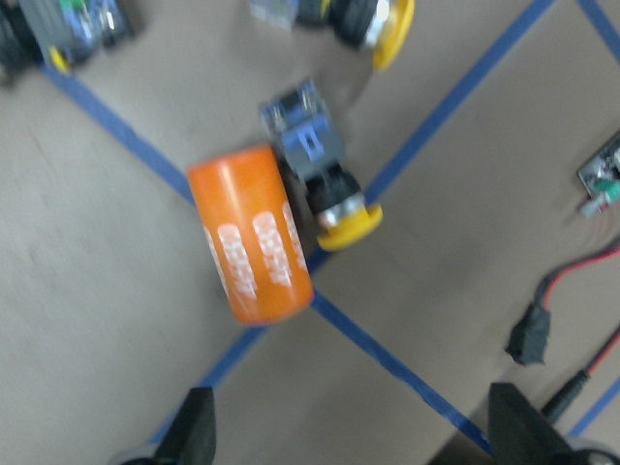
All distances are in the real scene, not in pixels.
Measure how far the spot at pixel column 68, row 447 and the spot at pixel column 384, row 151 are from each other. Approx. 259 mm.
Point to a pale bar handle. Not visible.
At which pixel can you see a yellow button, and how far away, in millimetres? column 325, row 179, 232 mm
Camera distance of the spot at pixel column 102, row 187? Approx. 243 mm.
